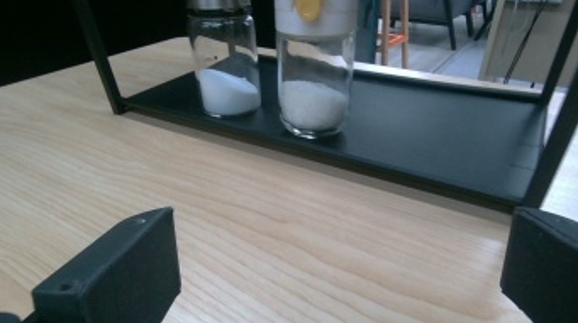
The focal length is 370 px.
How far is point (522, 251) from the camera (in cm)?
8.8
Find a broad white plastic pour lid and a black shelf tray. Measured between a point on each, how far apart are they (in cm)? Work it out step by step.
Broad white plastic pour lid: at (336, 21), depth: about 24.7 cm
Black shelf tray: at (436, 136), depth: about 30.5 cm
Offset in the image plane: about 11.1 cm
Depth offset = 30.5 - 24.7 = 5.8 cm
Distance = sqrt(offset in the image plane^2 + depth offset^2) = sqrt(11.1^2 + 5.8^2) = 12.5 cm
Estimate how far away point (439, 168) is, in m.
0.264
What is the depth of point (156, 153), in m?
0.316
